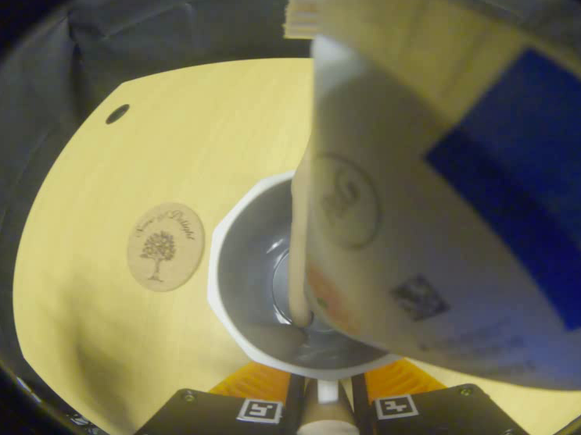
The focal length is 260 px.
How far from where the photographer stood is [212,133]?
12.38 inches

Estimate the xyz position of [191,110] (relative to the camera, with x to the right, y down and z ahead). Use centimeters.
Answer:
(-16.0, -19.4, 35.6)

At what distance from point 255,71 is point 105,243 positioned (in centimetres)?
38.3

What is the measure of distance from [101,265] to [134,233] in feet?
0.223

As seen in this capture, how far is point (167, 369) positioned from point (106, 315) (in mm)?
104

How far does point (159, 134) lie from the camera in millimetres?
339

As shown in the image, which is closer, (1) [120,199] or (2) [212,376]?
(2) [212,376]

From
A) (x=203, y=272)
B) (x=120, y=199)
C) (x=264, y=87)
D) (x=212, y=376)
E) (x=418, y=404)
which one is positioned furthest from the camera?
(x=264, y=87)

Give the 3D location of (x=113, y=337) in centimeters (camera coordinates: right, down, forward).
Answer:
(-19.8, 13.8, 19.8)

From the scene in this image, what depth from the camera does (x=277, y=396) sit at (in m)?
0.075

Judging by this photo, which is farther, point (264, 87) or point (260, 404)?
point (264, 87)

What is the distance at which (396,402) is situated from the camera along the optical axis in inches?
2.29

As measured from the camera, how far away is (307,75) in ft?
1.180

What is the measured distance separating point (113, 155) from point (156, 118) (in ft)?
0.327

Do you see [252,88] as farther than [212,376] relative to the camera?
Yes

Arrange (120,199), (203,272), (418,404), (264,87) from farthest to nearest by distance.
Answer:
1. (264,87)
2. (120,199)
3. (203,272)
4. (418,404)

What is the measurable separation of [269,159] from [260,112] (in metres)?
0.103

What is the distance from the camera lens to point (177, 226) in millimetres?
249

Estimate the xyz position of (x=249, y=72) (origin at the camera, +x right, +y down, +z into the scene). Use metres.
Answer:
(-0.079, -0.294, 0.387)

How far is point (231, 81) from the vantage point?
381 millimetres

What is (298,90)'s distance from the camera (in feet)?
1.116

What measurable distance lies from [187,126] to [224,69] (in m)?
0.194

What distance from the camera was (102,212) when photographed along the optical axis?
0.921 feet
